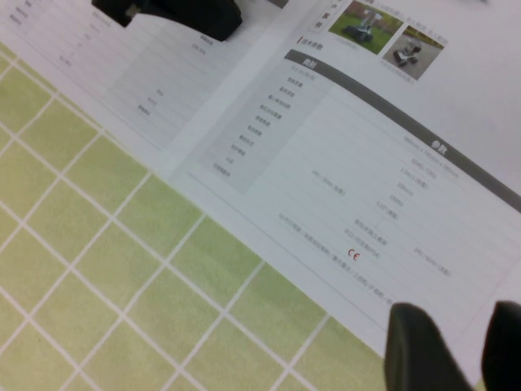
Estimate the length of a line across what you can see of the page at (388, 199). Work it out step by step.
True size ≈ 19.0 cm
Edges: (310, 295), (511, 49)
Size in the image = √((511 - 310)² + (295 - 49)²) = 318 px
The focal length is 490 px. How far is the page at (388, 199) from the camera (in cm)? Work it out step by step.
Distance = focal length · true size / size in the image = 490 · 19.0 / 318 = 29.3 cm
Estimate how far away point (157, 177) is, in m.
0.322
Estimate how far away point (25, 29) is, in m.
0.366
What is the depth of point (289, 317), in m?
0.286
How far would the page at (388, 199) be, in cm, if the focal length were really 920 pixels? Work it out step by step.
Distance = focal length · true size / size in the image = 920 · 19.0 / 318 = 55.0 cm
